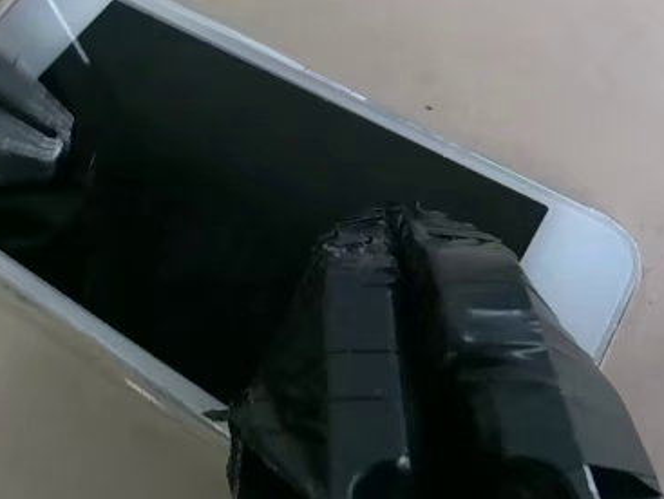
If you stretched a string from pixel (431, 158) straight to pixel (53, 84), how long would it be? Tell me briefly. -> 69 mm
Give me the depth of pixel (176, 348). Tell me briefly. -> Approximately 104 mm.
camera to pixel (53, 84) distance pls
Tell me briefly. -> Approximately 125 mm.
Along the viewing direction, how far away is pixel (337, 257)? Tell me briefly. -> About 74 mm.
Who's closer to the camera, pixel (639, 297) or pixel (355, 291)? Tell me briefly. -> Pixel (355, 291) is nearer the lens.
